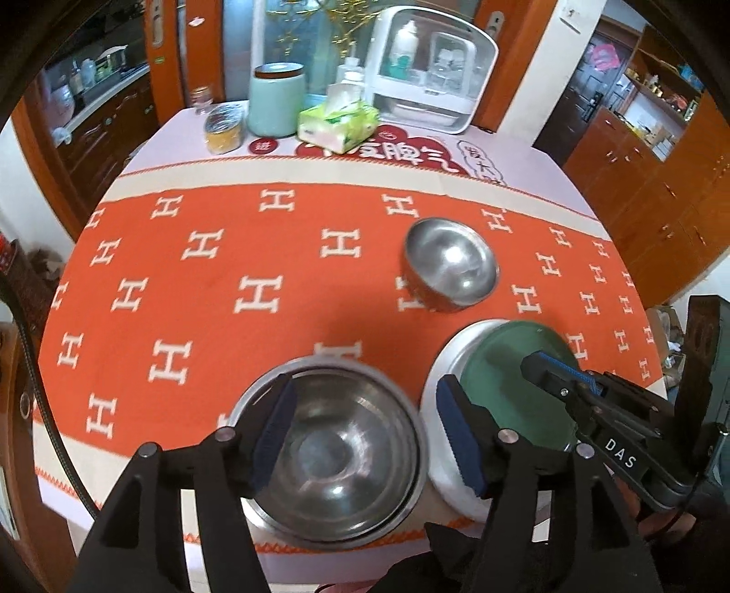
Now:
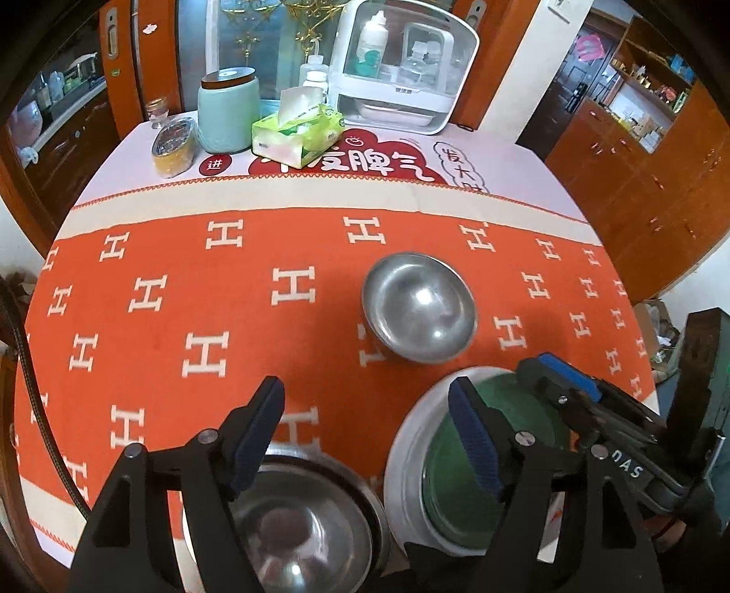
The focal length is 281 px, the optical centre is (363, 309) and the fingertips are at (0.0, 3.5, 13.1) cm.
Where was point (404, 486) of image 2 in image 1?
[437, 426]
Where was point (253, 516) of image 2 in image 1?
[293, 438]
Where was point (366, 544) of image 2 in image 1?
[408, 457]
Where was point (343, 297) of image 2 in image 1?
[383, 255]
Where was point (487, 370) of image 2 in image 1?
[507, 321]
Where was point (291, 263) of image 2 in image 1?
[338, 226]
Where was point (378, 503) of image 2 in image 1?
[419, 420]
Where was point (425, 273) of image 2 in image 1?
[456, 235]
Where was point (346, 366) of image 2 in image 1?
[386, 310]
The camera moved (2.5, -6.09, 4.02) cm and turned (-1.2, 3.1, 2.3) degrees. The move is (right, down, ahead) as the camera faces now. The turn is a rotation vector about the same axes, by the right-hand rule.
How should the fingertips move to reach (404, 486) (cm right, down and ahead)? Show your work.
Same point in image 1: (437, 426)
Lens distortion: too large to triangulate
Depth ≈ 20.3 cm
Right of the camera ≈ 3.5 cm
Down from the camera ≈ 15.0 cm
Offset = (right, down, depth) - fingertips = (3.5, 15.0, 20.3) - (0.0, 3.5, 13.1) = (3.5, 11.5, 7.2) cm
Between the fingers? no
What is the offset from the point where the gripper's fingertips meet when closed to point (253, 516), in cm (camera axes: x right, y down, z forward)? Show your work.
Same point in image 1: (293, 438)
Lens distortion: too large to triangulate
Depth ≈ 16.4 cm
Right of the camera ≈ -8.6 cm
Down from the camera ≈ 16.3 cm
Offset = (right, down, depth) - fingertips = (-8.6, 16.3, 16.4) - (0.0, 3.5, 13.1) = (-8.6, 12.8, 3.3) cm
Between the fingers? no
